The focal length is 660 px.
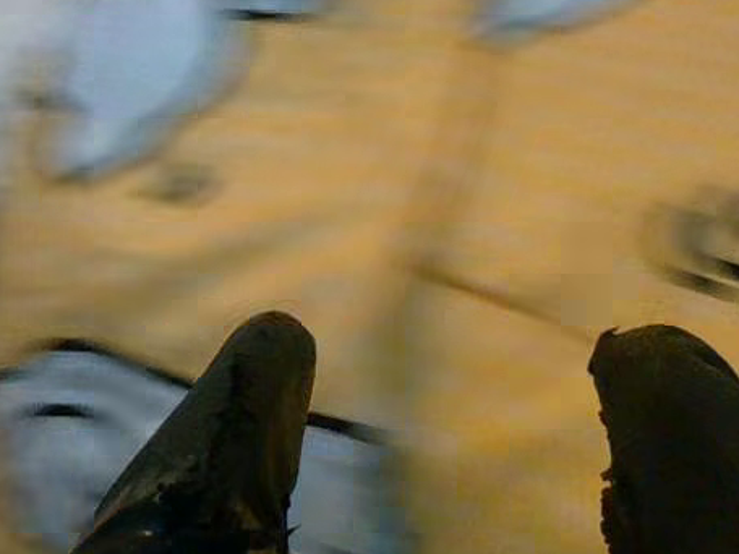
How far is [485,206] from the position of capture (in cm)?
25.7

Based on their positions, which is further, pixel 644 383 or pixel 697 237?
pixel 697 237

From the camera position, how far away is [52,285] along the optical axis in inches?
11.66

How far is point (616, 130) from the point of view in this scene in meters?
0.267

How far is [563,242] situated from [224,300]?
13.3 cm

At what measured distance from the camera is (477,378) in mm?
238

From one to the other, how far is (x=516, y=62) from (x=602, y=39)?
42 mm

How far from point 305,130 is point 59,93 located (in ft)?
0.394

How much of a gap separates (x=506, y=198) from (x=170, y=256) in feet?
0.455

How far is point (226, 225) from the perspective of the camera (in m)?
0.270

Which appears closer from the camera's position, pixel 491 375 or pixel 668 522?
pixel 668 522

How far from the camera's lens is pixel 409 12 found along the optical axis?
1.033ft

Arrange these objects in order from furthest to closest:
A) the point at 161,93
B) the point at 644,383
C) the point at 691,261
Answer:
the point at 161,93 → the point at 691,261 → the point at 644,383

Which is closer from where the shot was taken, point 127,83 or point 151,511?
point 151,511

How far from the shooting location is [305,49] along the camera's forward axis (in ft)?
0.993

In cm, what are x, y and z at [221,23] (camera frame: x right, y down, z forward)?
(-6.7, -11.5, 30.2)

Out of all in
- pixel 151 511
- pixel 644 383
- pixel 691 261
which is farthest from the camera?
pixel 691 261

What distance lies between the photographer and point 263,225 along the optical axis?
265 millimetres

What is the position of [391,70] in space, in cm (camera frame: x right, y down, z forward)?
(1.0, -9.5, 30.1)

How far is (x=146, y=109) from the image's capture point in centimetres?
29.5

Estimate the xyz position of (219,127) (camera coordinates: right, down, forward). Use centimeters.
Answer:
(-6.5, -6.5, 28.8)

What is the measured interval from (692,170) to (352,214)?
0.133 metres

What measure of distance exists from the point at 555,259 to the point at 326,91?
0.128 meters
